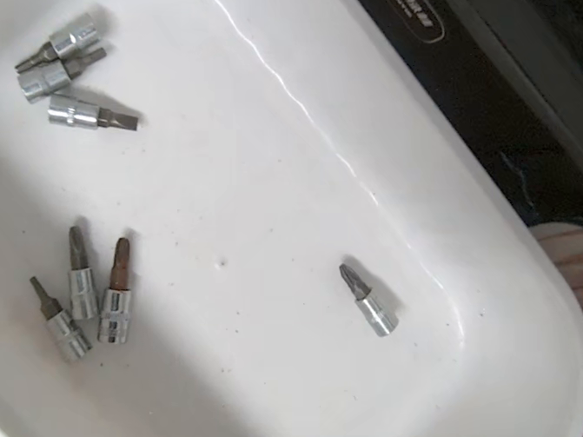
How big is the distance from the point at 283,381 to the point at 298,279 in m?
0.041

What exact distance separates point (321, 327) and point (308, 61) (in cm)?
10.2

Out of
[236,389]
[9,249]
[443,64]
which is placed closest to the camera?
[443,64]

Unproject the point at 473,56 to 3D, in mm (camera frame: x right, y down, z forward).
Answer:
(53, -44, 176)

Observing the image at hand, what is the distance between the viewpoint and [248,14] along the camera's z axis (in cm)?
22.4

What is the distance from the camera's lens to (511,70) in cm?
16.2

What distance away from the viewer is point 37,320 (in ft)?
0.728

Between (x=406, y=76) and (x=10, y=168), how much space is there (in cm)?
14.8

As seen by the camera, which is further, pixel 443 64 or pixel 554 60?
pixel 443 64

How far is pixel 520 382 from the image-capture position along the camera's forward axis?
0.745ft

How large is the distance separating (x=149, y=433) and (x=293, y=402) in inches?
2.37

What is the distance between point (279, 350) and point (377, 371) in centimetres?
4.5

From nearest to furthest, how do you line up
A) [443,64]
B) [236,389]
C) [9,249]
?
[443,64]
[9,249]
[236,389]

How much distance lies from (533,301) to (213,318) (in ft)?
0.401

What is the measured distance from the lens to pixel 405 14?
187mm

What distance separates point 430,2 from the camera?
0.172m

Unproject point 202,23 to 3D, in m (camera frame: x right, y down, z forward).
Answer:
(-0.036, -0.071, 0.229)

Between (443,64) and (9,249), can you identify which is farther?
(9,249)

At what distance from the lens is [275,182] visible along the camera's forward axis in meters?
0.240

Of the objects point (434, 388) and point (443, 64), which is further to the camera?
point (434, 388)

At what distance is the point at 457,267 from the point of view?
24.0 centimetres

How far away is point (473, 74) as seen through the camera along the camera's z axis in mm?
181

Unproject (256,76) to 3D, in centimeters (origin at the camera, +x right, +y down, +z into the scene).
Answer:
(-1.5, -5.3, 23.5)
